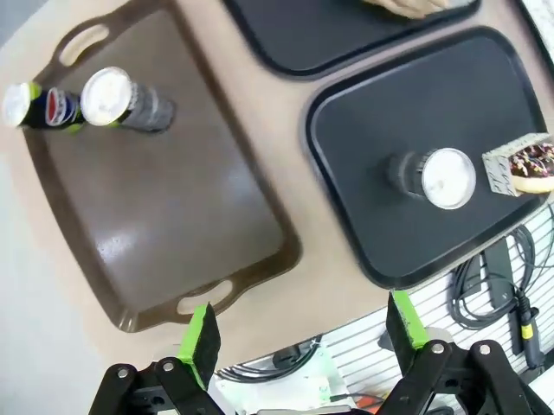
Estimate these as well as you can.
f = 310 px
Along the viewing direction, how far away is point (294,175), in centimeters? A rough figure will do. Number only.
36
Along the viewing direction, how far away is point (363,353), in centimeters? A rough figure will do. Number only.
56
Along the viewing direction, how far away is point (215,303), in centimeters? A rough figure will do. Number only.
38
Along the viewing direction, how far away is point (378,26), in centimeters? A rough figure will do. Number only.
32
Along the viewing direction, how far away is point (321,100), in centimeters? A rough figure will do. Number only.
34
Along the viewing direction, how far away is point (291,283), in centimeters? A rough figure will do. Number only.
38
